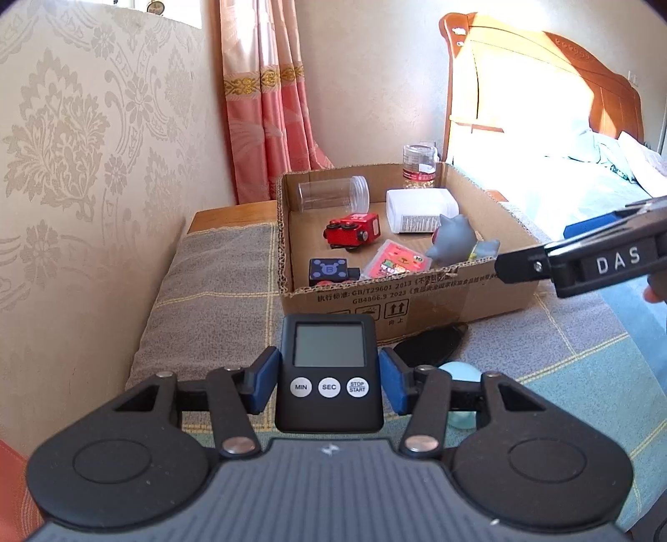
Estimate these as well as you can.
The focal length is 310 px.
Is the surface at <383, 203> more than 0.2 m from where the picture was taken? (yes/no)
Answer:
Yes.
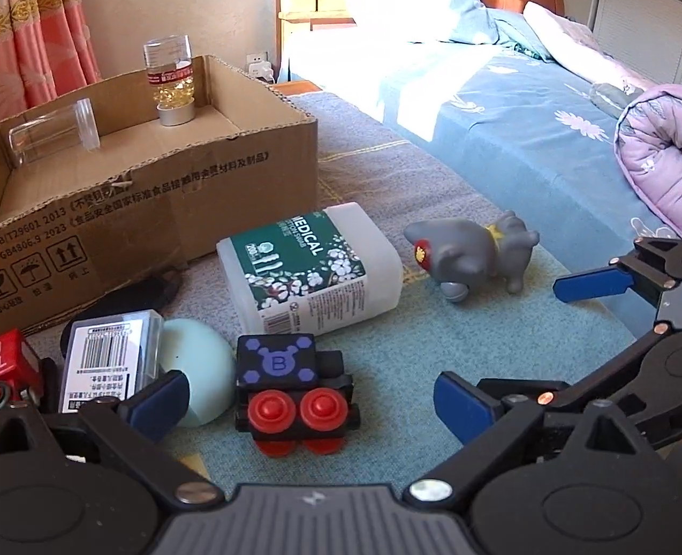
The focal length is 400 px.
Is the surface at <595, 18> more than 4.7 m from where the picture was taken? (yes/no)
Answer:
No.
